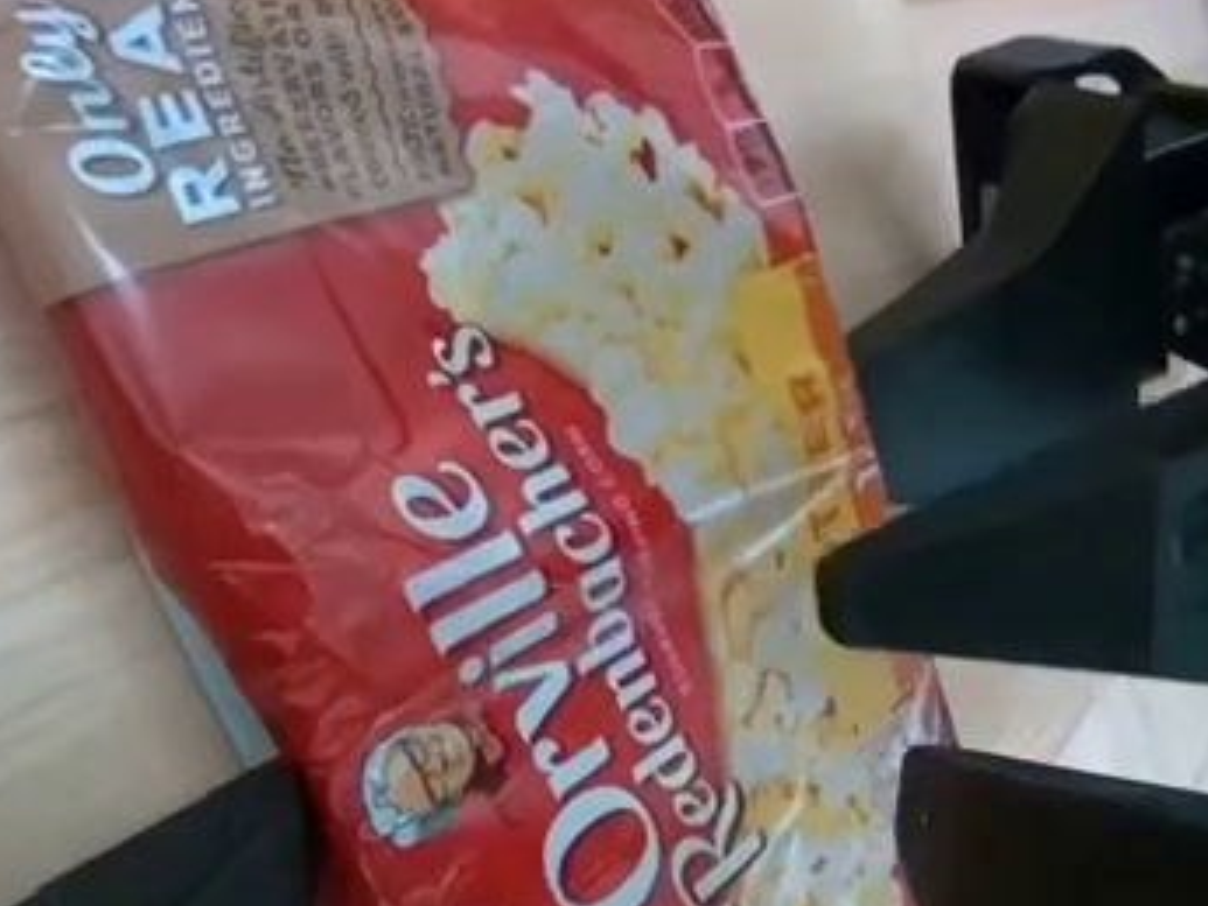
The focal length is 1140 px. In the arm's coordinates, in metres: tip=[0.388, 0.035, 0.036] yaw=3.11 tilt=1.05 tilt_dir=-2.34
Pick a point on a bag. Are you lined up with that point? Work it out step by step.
Bag: at (390, 194)
Where the gripper would land if lowered straight down: (509, 822)
Offset right in the picture ≈ -0.027 m
Offset up in the picture ≈ 0.058 m
Picture right, in the arm's axes = (cos(yaw), sin(yaw)) = (cos(3.11), sin(3.11)) = (-1.000, 0.032)
Picture up, in the arm's axes = (-sin(yaw), cos(yaw)) = (-0.032, -1.000)
Move = offset right · picture right + offset up · picture up = -0.027 · (-1.000, 0.032) + 0.058 · (-0.032, -1.000) = (0.025, -0.059) m
Goal = tip + move = (0.388, 0.035) + (0.025, -0.059) = (0.413, -0.024) m
Distance to move = √(0.025² + (-0.059)²) = 0.064 m
Lined up (within 0.02 m)? 0.064 ≥ 0.02, so no
